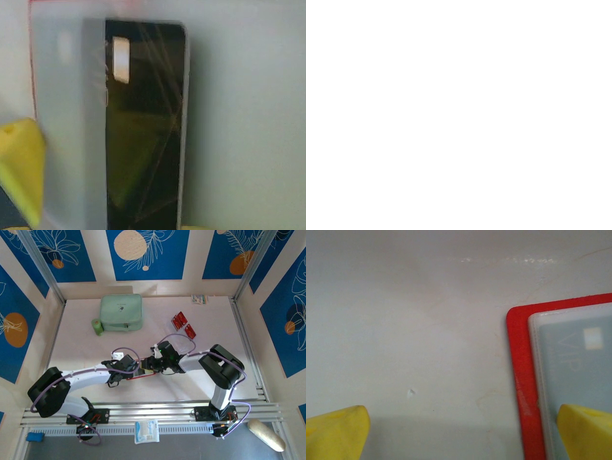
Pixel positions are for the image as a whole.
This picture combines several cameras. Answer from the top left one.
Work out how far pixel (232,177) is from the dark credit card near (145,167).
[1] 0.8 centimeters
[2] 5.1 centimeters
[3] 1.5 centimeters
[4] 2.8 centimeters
4
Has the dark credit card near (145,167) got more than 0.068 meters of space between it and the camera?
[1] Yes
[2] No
1
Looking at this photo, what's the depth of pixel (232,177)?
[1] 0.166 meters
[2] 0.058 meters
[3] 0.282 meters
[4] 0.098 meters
4
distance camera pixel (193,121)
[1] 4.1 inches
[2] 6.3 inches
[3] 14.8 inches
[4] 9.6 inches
1
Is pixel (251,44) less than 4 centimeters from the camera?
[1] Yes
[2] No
2
